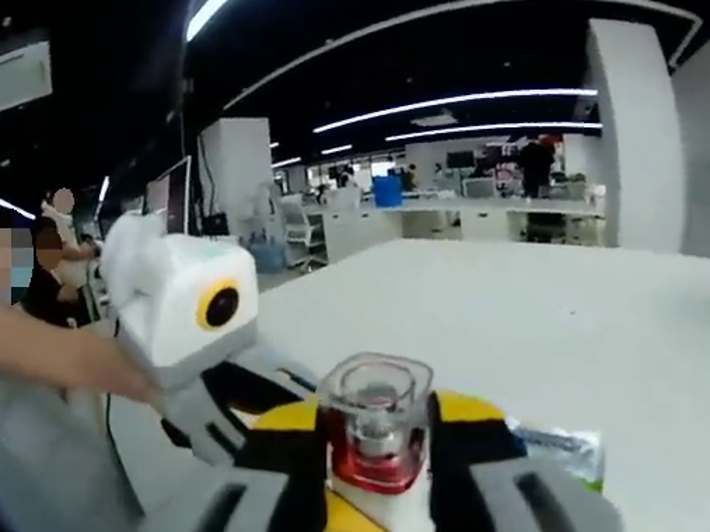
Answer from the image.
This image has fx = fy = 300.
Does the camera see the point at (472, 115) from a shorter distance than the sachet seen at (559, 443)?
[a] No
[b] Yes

a

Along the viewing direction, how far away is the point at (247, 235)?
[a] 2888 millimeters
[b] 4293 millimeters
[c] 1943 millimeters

b

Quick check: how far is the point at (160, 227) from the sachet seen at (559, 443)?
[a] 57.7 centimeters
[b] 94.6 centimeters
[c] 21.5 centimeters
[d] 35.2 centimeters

d

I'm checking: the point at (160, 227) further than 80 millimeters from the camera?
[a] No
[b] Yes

b

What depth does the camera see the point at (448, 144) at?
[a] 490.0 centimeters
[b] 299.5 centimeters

a

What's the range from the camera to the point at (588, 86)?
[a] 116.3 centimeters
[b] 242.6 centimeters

b

